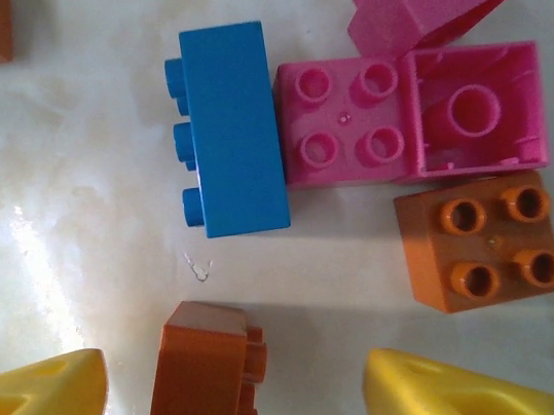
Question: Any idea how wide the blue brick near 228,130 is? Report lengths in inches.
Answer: 0.9 inches

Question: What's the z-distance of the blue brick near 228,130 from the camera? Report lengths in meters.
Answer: 0.091 meters

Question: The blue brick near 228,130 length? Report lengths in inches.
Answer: 1.9 inches

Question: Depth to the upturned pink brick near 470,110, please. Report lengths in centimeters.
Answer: 10.2 centimeters

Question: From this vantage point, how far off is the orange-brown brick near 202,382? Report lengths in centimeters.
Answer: 8.9 centimeters

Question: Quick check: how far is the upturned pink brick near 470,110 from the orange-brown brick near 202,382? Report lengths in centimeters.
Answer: 9.4 centimeters

